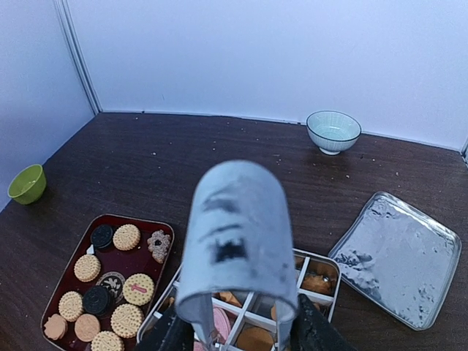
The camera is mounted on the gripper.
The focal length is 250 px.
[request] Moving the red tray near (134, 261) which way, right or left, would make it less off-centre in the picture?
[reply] Right
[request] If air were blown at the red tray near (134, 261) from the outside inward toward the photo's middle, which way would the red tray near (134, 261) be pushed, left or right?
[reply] Right
